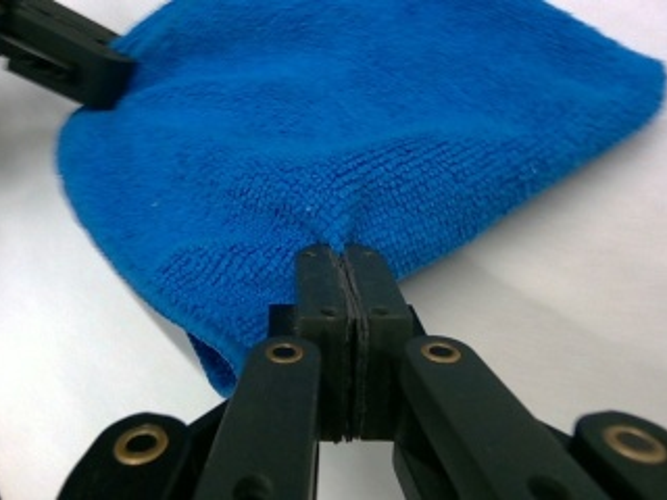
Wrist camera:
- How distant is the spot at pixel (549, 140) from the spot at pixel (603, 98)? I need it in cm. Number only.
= 2.0
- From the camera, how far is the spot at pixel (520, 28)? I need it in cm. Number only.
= 13.8
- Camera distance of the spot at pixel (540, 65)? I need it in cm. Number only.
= 13.1
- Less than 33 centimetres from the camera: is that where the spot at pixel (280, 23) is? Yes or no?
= yes
